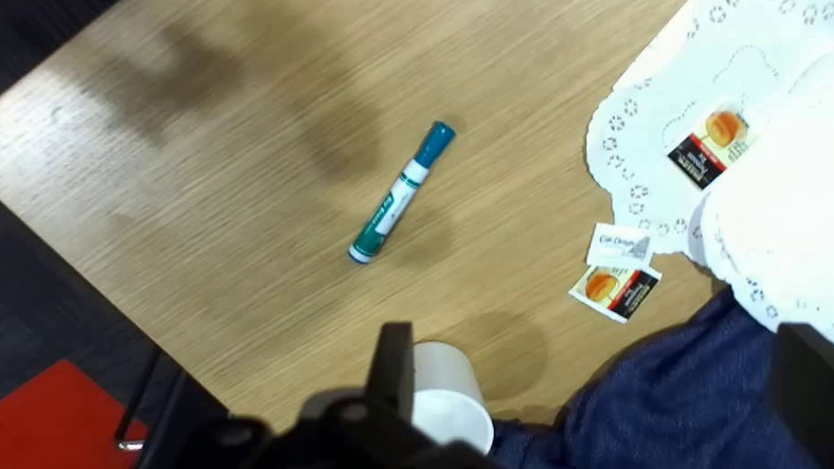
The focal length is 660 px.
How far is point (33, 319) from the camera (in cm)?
137.4
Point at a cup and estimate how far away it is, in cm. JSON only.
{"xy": [450, 416], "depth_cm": 53.2}
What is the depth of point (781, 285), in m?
0.566
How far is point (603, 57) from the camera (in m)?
0.493
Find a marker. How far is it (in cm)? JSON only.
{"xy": [382, 221], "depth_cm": 51.5}
